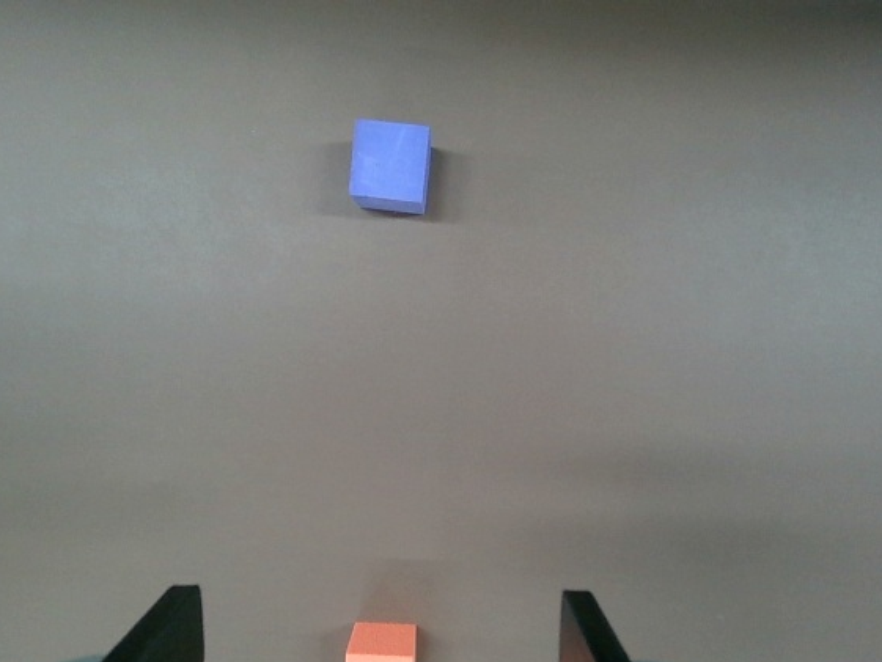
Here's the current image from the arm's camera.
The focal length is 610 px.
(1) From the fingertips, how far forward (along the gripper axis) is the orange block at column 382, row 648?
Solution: The approach depth from the fingertips to the orange block at column 382, row 648 is about 0.363 m.
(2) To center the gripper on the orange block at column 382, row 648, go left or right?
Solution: Compared with the jaws, the orange block at column 382, row 648 is off to the left.
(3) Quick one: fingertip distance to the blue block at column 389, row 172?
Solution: The gap from the gripper tips to the blue block at column 389, row 172 is around 0.396 m.
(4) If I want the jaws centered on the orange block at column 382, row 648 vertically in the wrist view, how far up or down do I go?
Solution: In the gripper's frame, the orange block at column 382, row 648 sits relative to its pointing line, up or down, at 0.228 m down.
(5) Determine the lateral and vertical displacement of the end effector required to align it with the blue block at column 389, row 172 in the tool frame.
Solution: In the gripper's frame, pointing the fingers straight at the blue block at column 389, row 172 calls for a shift of 0.016 m left and 0.188 m up.
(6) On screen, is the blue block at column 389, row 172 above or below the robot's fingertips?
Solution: The blue block at column 389, row 172 appears above the robot's fingertips in the camera image.
